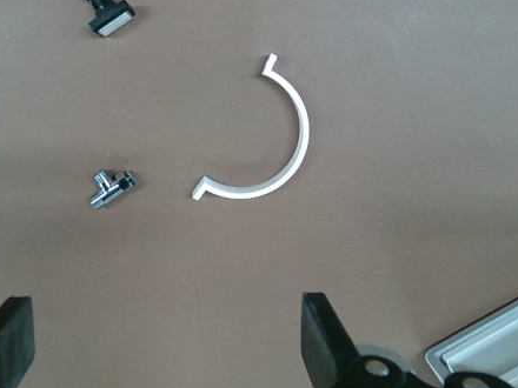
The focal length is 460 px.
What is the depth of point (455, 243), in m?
0.560
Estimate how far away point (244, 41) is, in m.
0.537
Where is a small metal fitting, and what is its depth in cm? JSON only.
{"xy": [121, 181], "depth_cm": 54.9}
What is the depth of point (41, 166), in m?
0.564
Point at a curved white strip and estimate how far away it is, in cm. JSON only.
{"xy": [206, 186], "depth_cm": 54.3}
